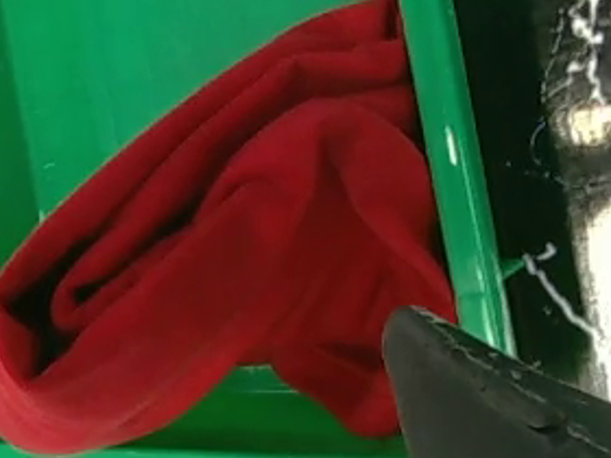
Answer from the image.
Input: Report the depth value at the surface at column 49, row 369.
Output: 25.0 centimeters
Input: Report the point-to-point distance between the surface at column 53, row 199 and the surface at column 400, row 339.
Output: 29.7 centimeters
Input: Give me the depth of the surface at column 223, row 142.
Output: 26.3 centimeters
